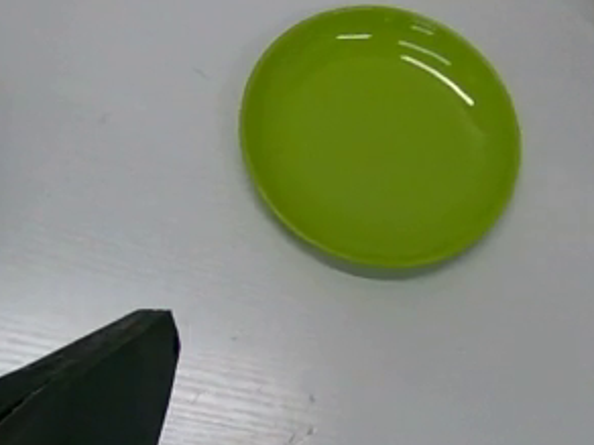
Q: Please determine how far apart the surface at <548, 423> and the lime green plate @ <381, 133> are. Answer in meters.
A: roughly 0.177m
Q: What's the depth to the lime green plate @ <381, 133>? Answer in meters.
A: roughly 0.433m
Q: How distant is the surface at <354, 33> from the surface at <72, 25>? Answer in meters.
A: roughly 0.149m
